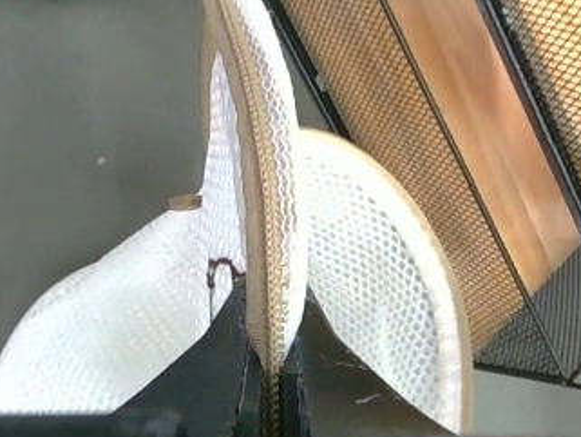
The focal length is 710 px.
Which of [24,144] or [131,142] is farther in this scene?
[131,142]

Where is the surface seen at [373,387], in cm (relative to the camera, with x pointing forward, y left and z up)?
(8.9, -1.0, -2.1)

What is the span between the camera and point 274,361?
0.325 ft

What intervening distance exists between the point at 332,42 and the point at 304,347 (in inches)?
12.97

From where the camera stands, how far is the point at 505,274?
40.2 centimetres

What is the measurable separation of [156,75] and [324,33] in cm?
10.0

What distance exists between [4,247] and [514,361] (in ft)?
0.989

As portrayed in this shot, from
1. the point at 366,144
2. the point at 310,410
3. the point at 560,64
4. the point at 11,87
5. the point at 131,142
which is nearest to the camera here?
the point at 310,410

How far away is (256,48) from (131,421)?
9.0cm

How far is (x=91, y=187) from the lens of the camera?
1.216ft

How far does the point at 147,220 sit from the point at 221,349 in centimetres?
29.2

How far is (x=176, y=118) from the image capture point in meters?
0.399

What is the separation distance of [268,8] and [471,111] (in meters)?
0.168

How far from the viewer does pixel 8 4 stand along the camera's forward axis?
1.159 feet

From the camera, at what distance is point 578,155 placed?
1.085 ft

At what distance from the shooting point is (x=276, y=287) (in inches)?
4.12

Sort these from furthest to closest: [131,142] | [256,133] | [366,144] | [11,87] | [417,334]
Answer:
[366,144] → [131,142] → [11,87] → [417,334] → [256,133]

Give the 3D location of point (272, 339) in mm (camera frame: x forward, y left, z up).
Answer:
(105, 3, -18)

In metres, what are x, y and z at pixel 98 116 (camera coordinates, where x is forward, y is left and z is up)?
(0.375, 0.103, 0.054)

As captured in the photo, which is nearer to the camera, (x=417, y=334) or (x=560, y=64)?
(x=417, y=334)

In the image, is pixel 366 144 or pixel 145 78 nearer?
pixel 145 78

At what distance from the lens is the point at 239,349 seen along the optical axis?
0.103m

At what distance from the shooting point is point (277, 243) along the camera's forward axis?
0.345 feet
